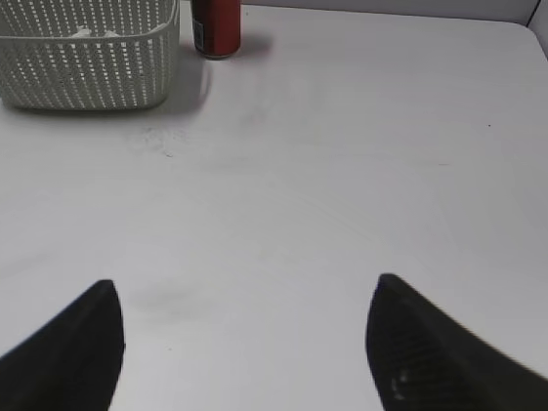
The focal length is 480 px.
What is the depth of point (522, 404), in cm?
6.9
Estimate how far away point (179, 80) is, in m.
0.53
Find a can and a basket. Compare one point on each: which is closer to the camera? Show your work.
Can: pixel (215, 17), depth ≈ 51.6 cm
Basket: pixel (18, 43), depth ≈ 41.4 cm
Depths: 41.4 < 51.6
Closer to the camera: basket
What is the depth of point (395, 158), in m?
0.45
